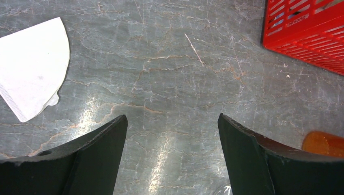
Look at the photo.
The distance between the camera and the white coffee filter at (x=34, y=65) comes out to 25 cm.
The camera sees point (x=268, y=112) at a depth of 37 cm.
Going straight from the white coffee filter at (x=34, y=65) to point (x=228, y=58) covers 32 cm.
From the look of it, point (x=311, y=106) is 41 cm from the camera.
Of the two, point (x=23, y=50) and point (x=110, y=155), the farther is point (x=23, y=50).
